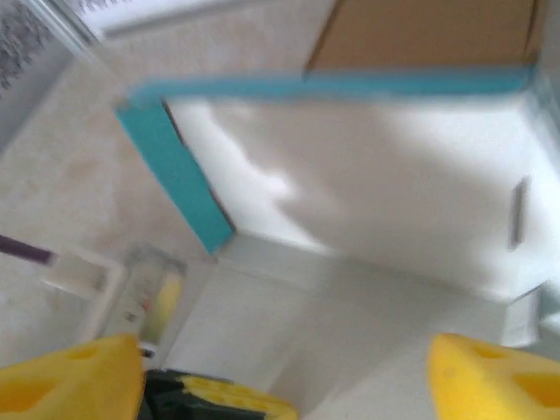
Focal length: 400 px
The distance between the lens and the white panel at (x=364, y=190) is 8.0 inches.
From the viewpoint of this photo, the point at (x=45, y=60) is 27.1 inches away.
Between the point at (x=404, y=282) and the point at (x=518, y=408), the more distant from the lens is the point at (x=404, y=282).
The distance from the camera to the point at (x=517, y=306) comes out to 7.9 inches.
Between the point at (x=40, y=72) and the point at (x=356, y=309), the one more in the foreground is the point at (x=356, y=309).
